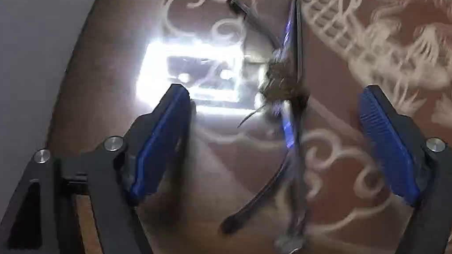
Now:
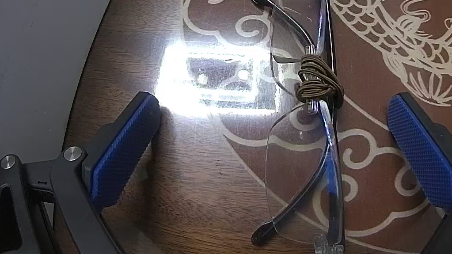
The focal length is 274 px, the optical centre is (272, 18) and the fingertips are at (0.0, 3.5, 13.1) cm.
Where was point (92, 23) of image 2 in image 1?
[78, 24]
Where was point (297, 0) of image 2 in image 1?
[270, 7]
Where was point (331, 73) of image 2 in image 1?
[298, 76]
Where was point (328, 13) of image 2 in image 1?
[298, 20]
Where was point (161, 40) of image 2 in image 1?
[142, 40]
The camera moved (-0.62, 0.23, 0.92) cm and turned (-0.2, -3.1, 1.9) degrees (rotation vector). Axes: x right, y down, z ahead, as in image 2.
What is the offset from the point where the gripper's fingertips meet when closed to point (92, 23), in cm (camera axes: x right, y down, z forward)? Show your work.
In image 1: (78, 24)
Lens distortion: too large to triangulate
Estimated depth ≈ 13.6 cm
Right of the camera ≈ -10.6 cm
Down from the camera ≈ 0.3 cm
Offset = (right, down, depth) - fingertips = (-10.6, 0.3, 13.6) - (0.0, 3.5, 13.1) = (-10.6, -3.2, 0.5) cm
Between the fingers? no
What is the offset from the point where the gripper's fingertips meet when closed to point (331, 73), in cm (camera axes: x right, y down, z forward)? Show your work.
In image 1: (298, 76)
Lens distortion: too large to triangulate
Estimated depth ≈ 11.0 cm
Right of the camera ≈ 2.5 cm
Down from the camera ≈ 2.3 cm
Offset = (right, down, depth) - fingertips = (2.5, 2.3, 11.0) - (0.0, 3.5, 13.1) = (2.5, -1.2, -2.1) cm
Between the fingers? maybe
